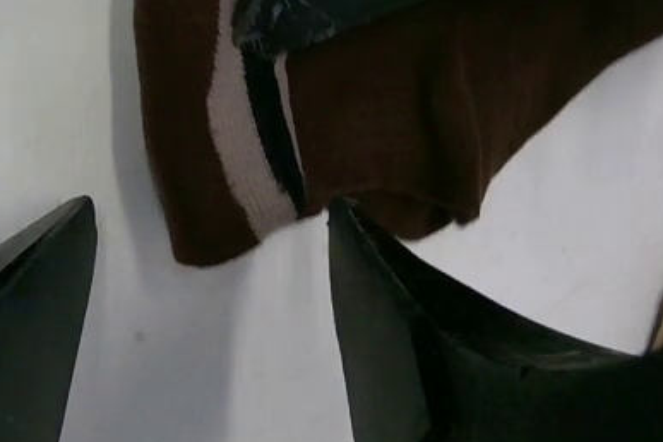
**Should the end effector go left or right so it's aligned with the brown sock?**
right

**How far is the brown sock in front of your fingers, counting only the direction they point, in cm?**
4.4

